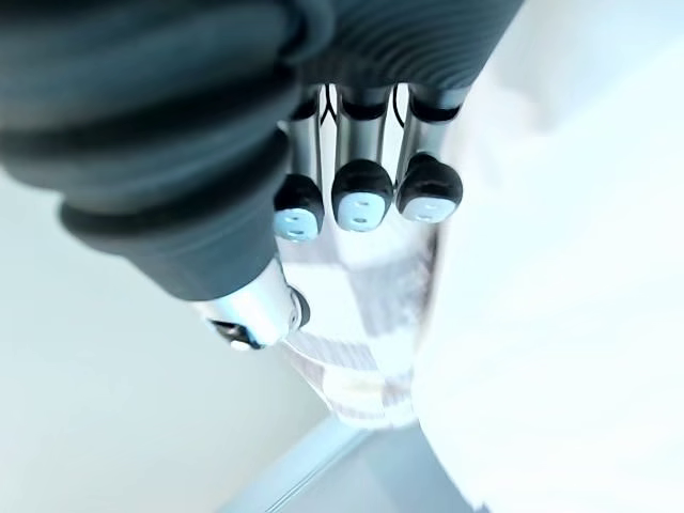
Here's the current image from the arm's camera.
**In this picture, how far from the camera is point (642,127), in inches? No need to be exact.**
6

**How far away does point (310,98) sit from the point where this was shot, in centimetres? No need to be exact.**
9

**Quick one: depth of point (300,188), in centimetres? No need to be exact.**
10

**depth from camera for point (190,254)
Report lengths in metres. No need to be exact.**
0.06

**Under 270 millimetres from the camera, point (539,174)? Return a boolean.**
True

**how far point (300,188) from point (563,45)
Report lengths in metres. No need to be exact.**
0.15

